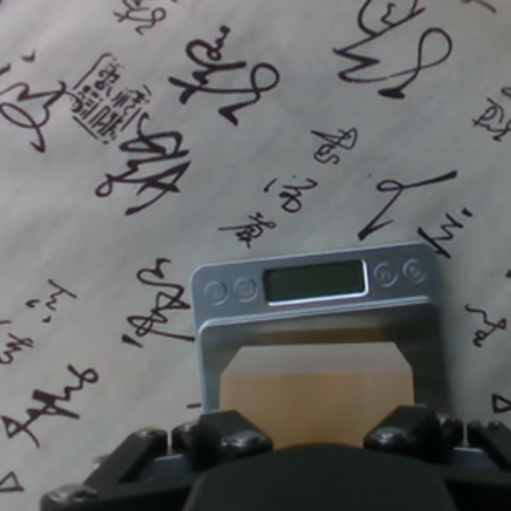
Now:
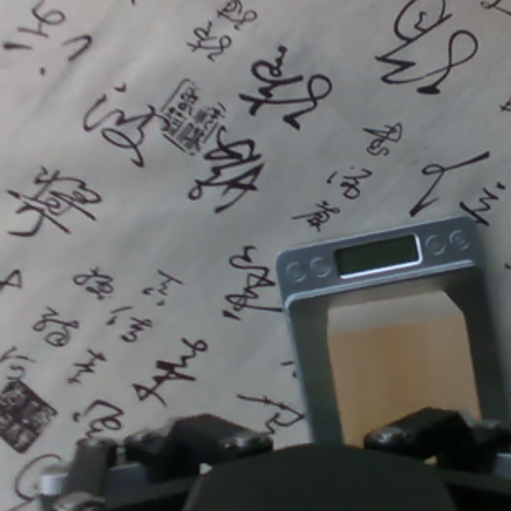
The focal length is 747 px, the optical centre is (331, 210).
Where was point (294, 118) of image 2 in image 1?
[232, 111]
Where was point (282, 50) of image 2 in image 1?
[225, 31]
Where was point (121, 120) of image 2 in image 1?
[25, 95]
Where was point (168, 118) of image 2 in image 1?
[81, 98]
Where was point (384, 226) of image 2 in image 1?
[326, 247]
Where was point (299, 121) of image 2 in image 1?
[237, 116]
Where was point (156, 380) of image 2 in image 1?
[31, 414]
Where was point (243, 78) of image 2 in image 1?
[175, 59]
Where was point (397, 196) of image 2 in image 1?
[345, 214]
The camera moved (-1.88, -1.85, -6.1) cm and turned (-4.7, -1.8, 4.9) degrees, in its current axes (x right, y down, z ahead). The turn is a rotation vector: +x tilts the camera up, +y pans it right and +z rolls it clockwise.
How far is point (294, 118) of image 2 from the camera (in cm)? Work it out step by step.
Match in image 1: (232, 111)
Lens distortion: small
Without the rotation = (232, 111) rotated by (4.7, 1.8, -4.9) degrees = (244, 56)
Parallax in y = 56 - 118 = -62 px
Pixels from centre = 56 - 210 = -154 px
Depth = (focal length * move down - pixels from centre * move ahead) / parallax = (747 * (-1.85) - (-154) * (-6.1)) / (-62) = (-1381.95 - 939.4) / (-62) = -2321.35 / (-62) = 37.4 cm
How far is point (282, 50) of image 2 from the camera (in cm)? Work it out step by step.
Match in image 1: (225, 31)
Lens distortion: small
Without the rotation = (225, 31) rotated by (4.7, 1.8, -4.9) degrees = (229, -25)
Parallax in y = -25 - 50 = -75 px
Pixels from centre = -25 - 210 = -235 px
Depth = (focal length * move down - pixels from centre * move ahead) / parallax = (747 * (-1.85) - (-235) * (-6.1)) / (-75) = (-1381.95 - 1433.5) / (-75) = -2815.45 / (-75) = 37.5 cm
